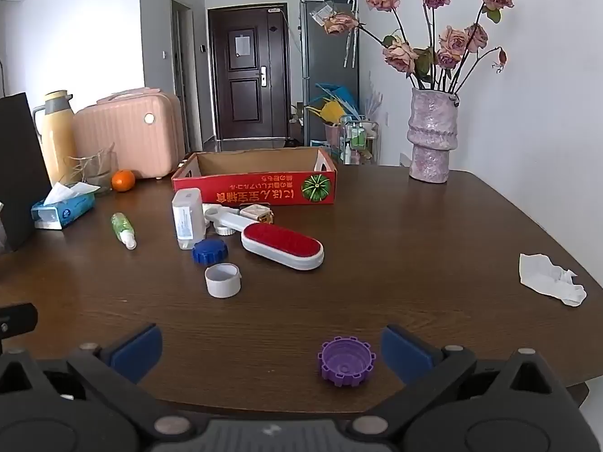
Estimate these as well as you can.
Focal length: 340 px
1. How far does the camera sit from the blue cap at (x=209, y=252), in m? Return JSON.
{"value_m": 0.497}
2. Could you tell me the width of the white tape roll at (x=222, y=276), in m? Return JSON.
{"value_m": 0.044}
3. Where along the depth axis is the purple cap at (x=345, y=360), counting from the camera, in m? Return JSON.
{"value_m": 0.310}
